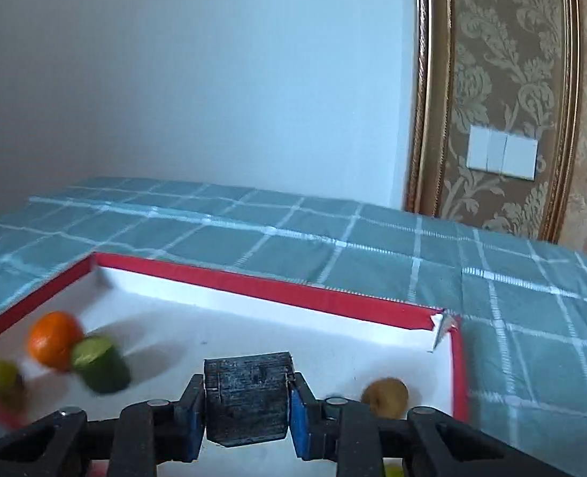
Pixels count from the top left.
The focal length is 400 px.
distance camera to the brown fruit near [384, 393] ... 21 cm
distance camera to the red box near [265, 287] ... 31 cm
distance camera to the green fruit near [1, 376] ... 18 cm
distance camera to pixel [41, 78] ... 82 cm
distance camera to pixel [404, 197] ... 81 cm
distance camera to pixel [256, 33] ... 79 cm
